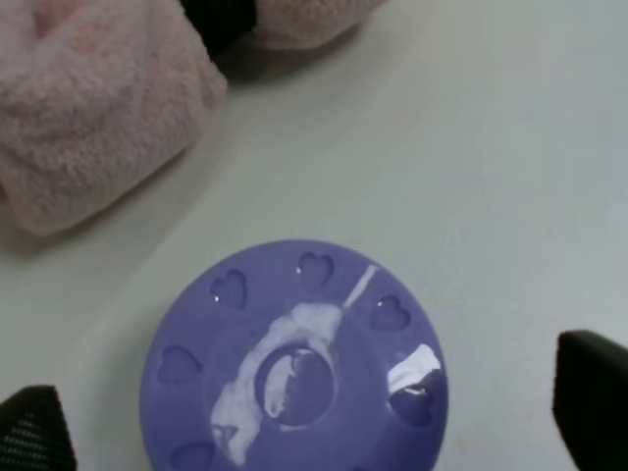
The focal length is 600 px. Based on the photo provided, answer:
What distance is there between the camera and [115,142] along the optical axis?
16.1 cm

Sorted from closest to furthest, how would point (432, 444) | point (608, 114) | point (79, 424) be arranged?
point (432, 444), point (79, 424), point (608, 114)

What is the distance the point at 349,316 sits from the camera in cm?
14.7

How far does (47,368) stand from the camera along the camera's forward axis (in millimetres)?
191

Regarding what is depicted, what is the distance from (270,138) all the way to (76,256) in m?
0.08

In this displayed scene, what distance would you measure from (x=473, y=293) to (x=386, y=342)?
6.0 cm

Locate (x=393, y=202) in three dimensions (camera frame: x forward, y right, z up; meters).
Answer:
(0.206, 0.028, 0.010)

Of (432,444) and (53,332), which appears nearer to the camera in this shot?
(432,444)

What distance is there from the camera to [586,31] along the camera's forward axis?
22.7cm

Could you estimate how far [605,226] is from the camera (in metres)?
0.20

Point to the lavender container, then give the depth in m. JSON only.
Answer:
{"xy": [294, 366], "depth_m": 0.143}

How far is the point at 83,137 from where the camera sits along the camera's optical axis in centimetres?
15.4

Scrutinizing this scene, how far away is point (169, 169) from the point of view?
8.44 inches

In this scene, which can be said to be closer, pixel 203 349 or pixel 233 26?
pixel 203 349

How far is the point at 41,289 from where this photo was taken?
20.0cm

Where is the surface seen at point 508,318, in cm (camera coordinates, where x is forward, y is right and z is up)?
(19.0, 6.2, -2.8)

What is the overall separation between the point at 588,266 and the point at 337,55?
0.12 metres

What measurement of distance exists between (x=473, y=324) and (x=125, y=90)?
0.408ft
